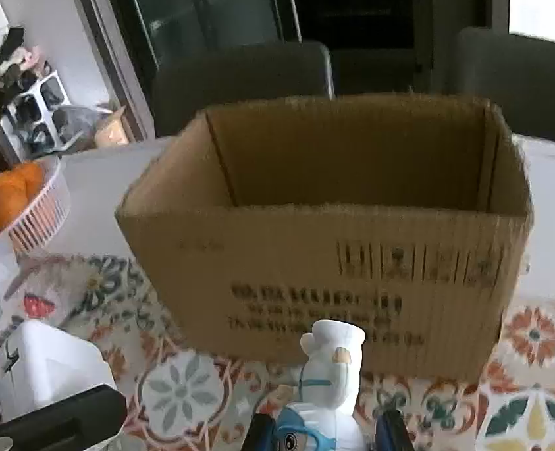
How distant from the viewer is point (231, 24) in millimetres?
1483

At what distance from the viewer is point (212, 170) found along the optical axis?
1.162ft

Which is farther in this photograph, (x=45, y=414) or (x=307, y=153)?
(x=307, y=153)

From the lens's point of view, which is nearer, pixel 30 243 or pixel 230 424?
pixel 230 424

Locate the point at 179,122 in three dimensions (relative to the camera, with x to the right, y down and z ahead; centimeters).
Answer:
(-18.8, -20.2, 75.1)

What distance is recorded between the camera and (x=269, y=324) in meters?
0.263

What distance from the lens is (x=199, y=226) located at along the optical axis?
0.217 m

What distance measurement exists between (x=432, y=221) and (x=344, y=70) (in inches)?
114.59

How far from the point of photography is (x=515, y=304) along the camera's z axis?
295 mm

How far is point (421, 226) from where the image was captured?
17.6cm

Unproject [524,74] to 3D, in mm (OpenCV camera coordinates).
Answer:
(414, -296, 590)

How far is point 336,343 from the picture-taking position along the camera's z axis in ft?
0.360

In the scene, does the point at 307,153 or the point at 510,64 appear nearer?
the point at 307,153

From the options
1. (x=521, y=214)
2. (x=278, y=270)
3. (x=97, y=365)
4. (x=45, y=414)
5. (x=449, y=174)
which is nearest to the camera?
(x=45, y=414)

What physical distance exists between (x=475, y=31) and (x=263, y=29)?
1.022m

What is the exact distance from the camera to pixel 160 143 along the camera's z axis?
707mm

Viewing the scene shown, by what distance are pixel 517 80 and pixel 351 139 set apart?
1.625 ft

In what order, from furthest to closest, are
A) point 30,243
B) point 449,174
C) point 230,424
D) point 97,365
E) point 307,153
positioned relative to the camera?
point 30,243 > point 307,153 > point 449,174 > point 230,424 > point 97,365

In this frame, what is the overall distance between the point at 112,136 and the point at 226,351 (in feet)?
5.596

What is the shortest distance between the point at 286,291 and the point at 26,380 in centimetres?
15.4

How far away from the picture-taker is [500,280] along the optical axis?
7.05 inches

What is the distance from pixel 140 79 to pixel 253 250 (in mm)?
1802

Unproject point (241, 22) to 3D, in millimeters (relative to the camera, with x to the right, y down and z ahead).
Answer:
(-159, -813, 1463)
